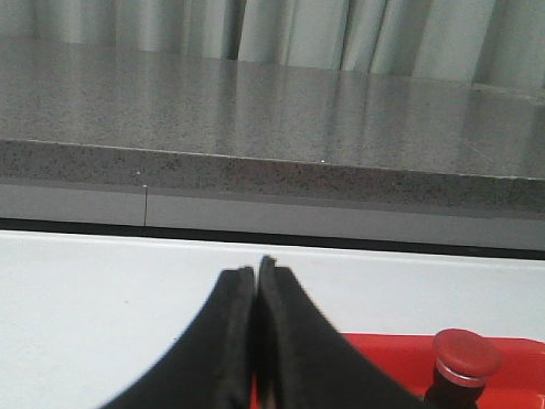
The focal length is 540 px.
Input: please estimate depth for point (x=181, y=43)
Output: about 119.1 centimeters
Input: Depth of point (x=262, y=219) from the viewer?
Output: about 58.4 centimeters
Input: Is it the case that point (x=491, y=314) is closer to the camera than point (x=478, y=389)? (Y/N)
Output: N
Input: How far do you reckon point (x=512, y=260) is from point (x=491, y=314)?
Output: about 12.9 centimeters
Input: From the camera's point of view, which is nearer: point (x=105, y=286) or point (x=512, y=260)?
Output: point (x=105, y=286)
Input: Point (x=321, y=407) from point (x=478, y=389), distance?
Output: about 28.9 centimeters
